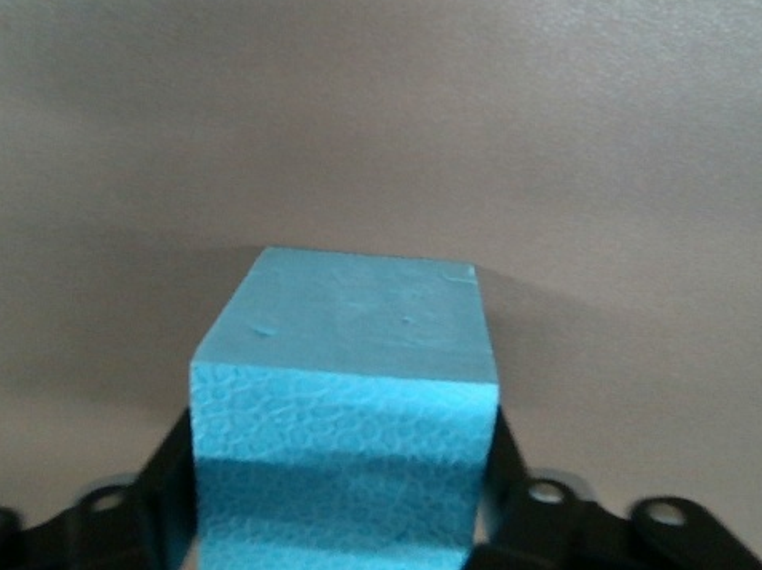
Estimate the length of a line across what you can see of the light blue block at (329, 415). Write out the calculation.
Physical size ≈ 5.7 cm
Edge pixels: (192, 415), (494, 415)
Size in the image = 494 - 192 = 302 px
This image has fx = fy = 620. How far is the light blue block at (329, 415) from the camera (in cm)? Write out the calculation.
Distance = focal length × physical size / size in the image = 620 × 5.7 / 302 = 11.7 cm
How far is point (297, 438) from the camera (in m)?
0.118
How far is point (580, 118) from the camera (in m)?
0.161
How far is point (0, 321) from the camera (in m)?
0.186
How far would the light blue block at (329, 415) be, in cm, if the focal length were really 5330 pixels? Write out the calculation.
Distance = focal length × physical size / size in the image = 5330 × 5.7 / 302 = 100.6 cm
